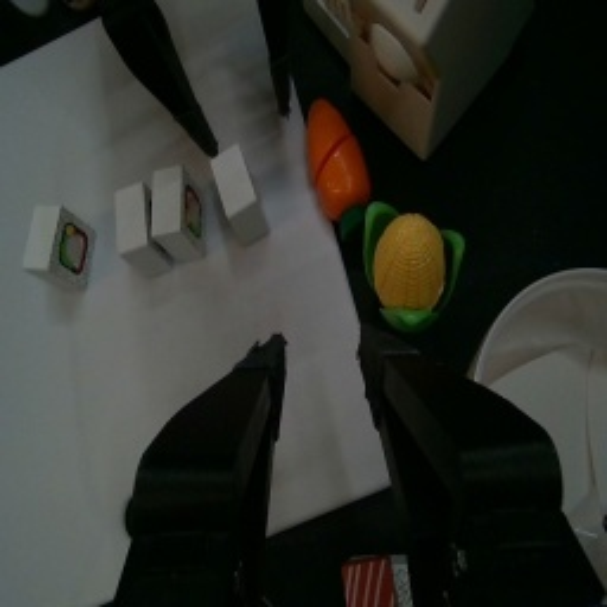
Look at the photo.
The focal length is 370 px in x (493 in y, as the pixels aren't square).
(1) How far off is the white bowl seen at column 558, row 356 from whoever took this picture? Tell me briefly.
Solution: Roughly 20.7cm from the viewpoint.
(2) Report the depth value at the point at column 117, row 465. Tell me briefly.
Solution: Roughly 25.4cm from the viewpoint.
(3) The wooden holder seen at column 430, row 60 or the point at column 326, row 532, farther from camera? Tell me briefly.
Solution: The point at column 326, row 532 lies farther out.
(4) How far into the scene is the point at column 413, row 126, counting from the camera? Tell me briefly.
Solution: Depth: 25.2cm.
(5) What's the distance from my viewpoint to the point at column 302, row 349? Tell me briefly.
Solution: I'd say 25.6cm.
